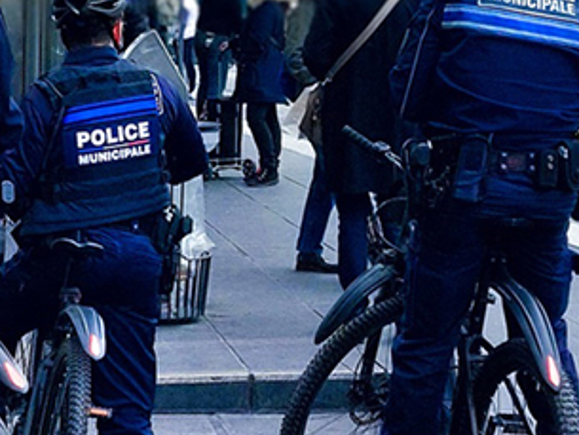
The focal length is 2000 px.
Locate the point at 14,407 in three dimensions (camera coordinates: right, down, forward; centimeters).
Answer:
(-74, 52, 539)

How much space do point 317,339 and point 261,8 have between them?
1.36 metres

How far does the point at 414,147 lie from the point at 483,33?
0.33 metres

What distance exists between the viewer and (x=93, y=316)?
5.08 meters

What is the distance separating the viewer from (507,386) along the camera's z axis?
5.17 meters

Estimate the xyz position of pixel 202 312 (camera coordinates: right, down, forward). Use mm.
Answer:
(-277, 303, 6411)

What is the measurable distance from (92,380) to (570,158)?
1.35 m

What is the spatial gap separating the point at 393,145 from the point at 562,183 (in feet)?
3.62

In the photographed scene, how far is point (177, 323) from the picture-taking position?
251 inches

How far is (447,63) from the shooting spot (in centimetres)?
526

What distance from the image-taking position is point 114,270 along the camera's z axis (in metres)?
5.27

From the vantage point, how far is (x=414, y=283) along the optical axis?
536cm

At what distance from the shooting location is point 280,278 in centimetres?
641

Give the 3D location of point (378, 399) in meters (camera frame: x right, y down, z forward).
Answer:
(0.25, 0.52, 5.84)

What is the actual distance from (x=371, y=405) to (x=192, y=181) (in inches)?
36.3

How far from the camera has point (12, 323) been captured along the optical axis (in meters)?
5.41

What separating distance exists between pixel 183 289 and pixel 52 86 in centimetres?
135

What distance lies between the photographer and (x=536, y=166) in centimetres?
519
